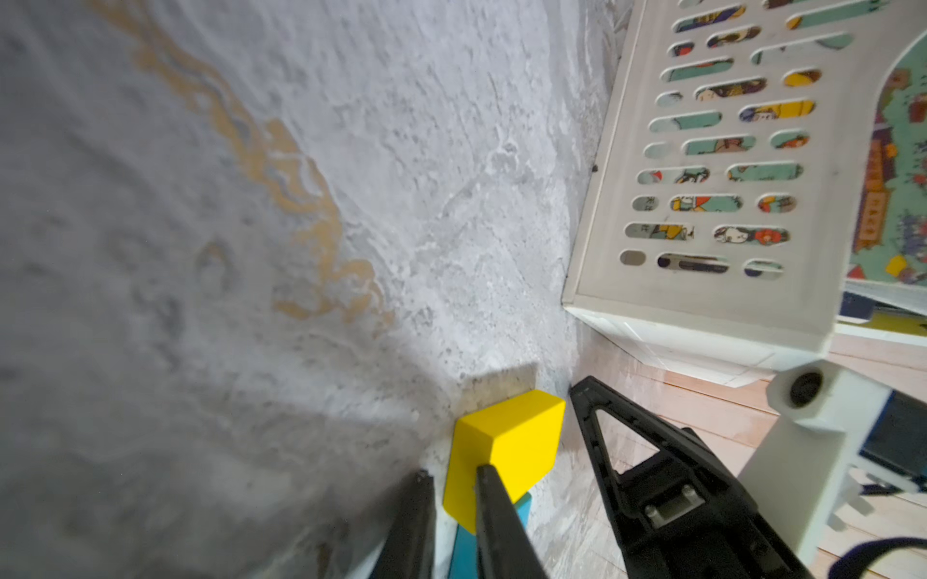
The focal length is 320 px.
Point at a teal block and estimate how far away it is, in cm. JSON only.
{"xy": [465, 544], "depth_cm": 11.5}
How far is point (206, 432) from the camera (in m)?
0.052
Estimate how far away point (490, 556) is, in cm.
6.4
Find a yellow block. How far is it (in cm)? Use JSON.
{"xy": [507, 437], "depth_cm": 10.2}
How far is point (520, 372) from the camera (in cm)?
13.7
